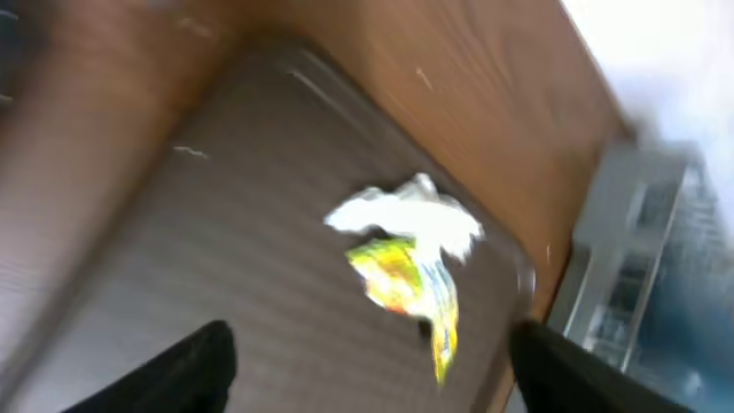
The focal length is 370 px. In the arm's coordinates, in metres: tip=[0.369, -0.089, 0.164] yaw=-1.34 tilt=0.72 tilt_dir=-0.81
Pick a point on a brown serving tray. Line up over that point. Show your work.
Brown serving tray: pixel (223, 251)
Going straight down, the gripper lands at: (203, 233)
Gap right in the picture ≈ 0.011 m
Gap up in the picture ≈ -0.013 m
Picture right, in the arm's axes = (cos(yaw), sin(yaw)) = (cos(-1.34), sin(-1.34)) = (0.229, -0.973)
Picture up, in the arm's axes = (-sin(yaw), cos(yaw)) = (0.973, 0.229)
Move = gap right · picture right + gap up · picture up = 0.011 · (0.229, -0.973) + (-0.013) · (0.973, 0.229) = (-0.010, -0.014) m
Target = tip + move = (0.369, -0.089) + (-0.010, -0.014) = (0.359, -0.103) m
Distance to move = √((-0.010)² + (-0.014)²) = 0.017 m
Lined up already (within 0.02 m)? 0.017 < 0.02, so yes
